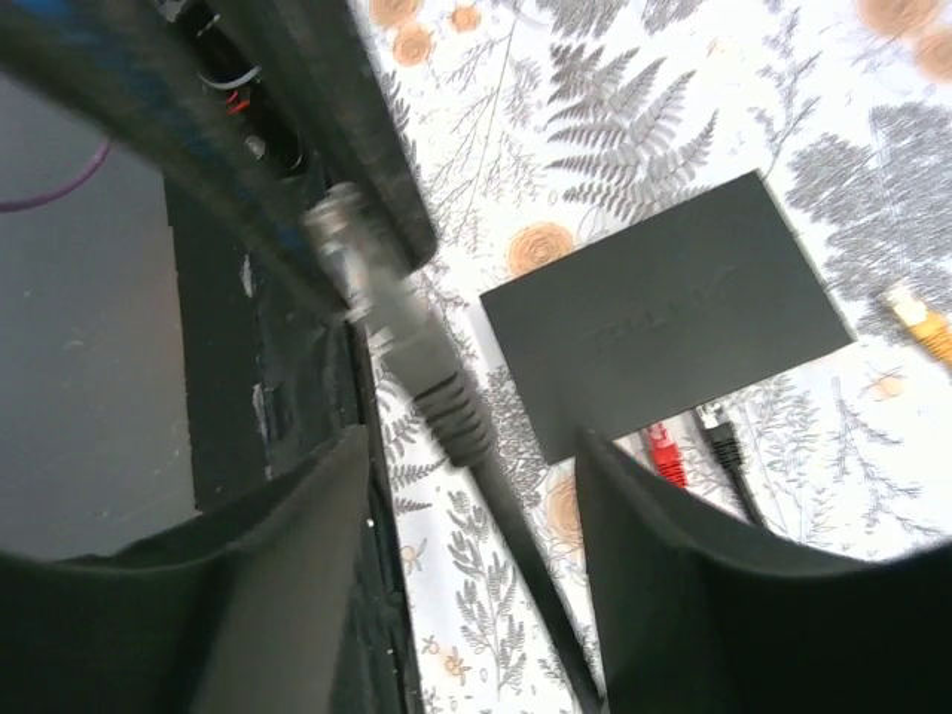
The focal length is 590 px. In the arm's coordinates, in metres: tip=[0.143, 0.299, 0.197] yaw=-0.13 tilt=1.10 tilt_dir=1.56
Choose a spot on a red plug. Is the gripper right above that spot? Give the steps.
Red plug: pixel (665, 454)
Going straight down, the gripper lands at: (551, 467)
Gap right in the image ≈ 0.059 m
Gap up in the image ≈ 0.005 m
Image right, in the arm's axes = (cos(yaw), sin(yaw)) = (cos(-0.13), sin(-0.13)) = (0.992, -0.130)
Image up, in the arm's axes = (-sin(yaw), cos(yaw)) = (0.130, 0.992)
Move = gap right · image right + gap up · image up = 0.059 · (0.992, -0.130) + 0.005 · (0.130, 0.992) = (0.059, -0.003) m
Target = tip + move = (0.143, 0.299) + (0.059, -0.003) = (0.202, 0.296) m
Distance to move = √(0.059² + (-0.003)²) = 0.059 m
Lined up (within 0.02 m)? 0.059 ≥ 0.02, so no
